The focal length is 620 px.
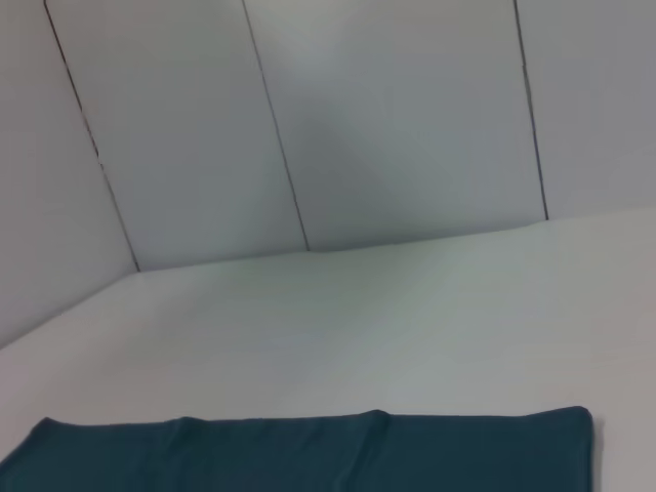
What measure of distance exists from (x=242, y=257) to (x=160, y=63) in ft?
1.140

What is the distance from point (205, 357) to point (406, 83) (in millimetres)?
462

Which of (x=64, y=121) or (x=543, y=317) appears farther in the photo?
(x=64, y=121)

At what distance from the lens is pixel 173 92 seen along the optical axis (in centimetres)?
102.3

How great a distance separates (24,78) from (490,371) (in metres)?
0.892

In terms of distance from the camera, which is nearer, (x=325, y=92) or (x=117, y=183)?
(x=325, y=92)

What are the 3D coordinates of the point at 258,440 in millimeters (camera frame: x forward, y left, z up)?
(516, 63, -159)

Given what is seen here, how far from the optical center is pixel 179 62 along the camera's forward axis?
998 mm

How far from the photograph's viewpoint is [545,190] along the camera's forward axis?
85.5cm

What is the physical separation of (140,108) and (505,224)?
0.630 metres

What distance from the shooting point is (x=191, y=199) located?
1.085 m

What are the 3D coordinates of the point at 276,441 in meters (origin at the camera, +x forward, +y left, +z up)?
(0.508, 0.048, -0.157)

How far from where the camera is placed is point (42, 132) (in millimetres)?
1043

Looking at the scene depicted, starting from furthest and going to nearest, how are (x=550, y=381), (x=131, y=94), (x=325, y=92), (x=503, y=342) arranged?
(x=131, y=94)
(x=325, y=92)
(x=503, y=342)
(x=550, y=381)

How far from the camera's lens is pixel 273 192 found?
1017mm

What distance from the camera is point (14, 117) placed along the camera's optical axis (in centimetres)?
100.1

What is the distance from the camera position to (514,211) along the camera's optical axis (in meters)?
0.880
